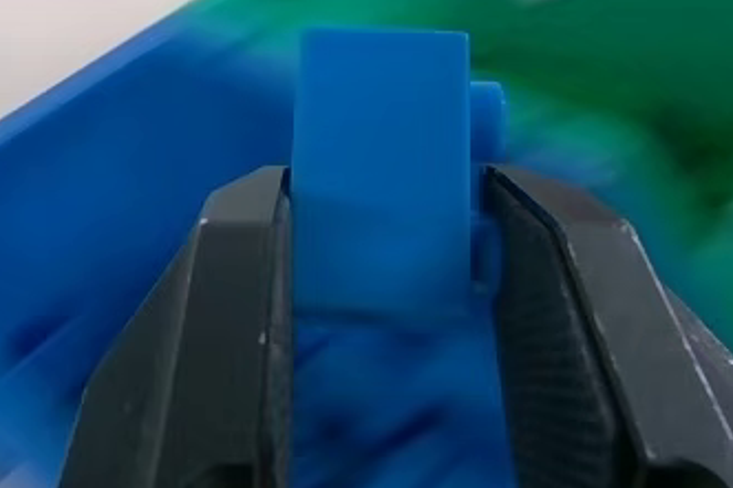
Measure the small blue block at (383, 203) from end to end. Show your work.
Real span ≈ 3.0 cm
Endpoints: (383, 29), (383, 310)
Span in the image = 310 − 29 = 281 px
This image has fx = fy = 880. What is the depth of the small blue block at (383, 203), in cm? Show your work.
Distance = focal length × real span ÷ span in the image = 880 × 3.0 ÷ 281 = 9.4 cm
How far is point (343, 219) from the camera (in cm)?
9.2
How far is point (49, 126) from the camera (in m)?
0.219
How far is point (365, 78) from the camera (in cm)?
9.4
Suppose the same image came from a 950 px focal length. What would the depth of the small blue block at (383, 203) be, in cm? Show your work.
Distance = focal length × real span ÷ span in the image = 950 × 3.0 ÷ 281 = 10.1 cm
